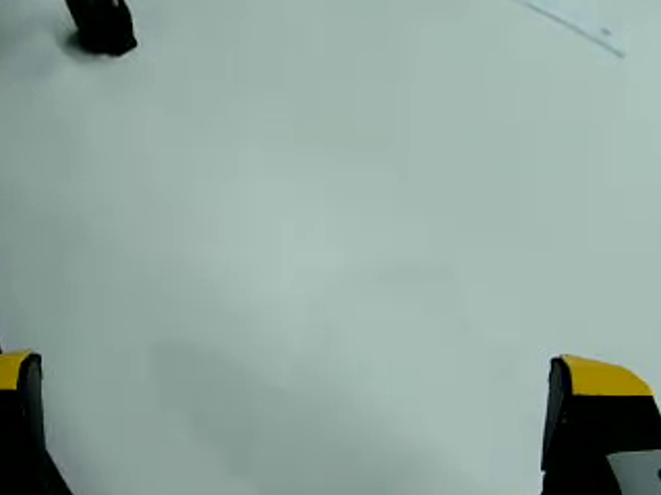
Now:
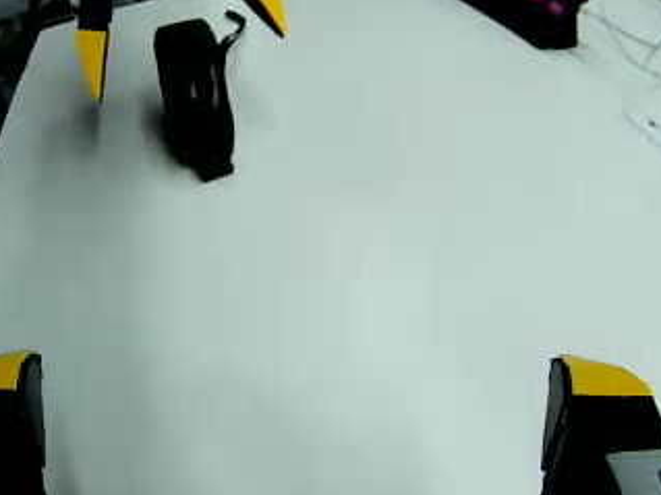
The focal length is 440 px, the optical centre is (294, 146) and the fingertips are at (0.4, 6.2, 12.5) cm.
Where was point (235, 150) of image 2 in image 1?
[135, 30]
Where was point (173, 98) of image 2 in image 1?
[86, 4]
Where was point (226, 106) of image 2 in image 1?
[123, 3]
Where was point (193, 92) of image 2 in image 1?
out of view
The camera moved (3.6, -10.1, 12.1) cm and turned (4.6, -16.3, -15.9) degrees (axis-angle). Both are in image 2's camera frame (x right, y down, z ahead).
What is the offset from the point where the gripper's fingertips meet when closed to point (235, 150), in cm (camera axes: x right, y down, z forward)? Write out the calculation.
Match in image 1: (135, 30)
Lens distortion: too large to triangulate
Estimated depth ~ 31.6 cm
Right of the camera = (x - centre x) * depth / focal length = (235 - 294) * 31.6 / 440 = -4.2 cm
Down from the camera = (y - centre y) * depth / focal length = (150 - 146) * 31.6 / 440 = 0.3 cm
Offset = (right, down, depth) - fingertips = (-4.2, 0.3, 31.6) - (0.4, 6.2, 12.5) = (-4.6, -5.9, 19.1) cm
Would closing now pinch that exact spot? no
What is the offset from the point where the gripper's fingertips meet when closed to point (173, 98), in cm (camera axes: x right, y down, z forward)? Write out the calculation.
Match in image 1: (86, 4)
Lens distortion: too large to triangulate
Estimated depth ~ 28.9 cm
Right of the camera ~ -8.2 cm
Down from the camera ~ -3.3 cm
Offset = (right, down, depth) - fingertips = (-8.2, -3.3, 28.9) - (0.4, 6.2, 12.5) = (-8.6, -9.5, 16.4) cm
Would closing now pinch that exact spot? no
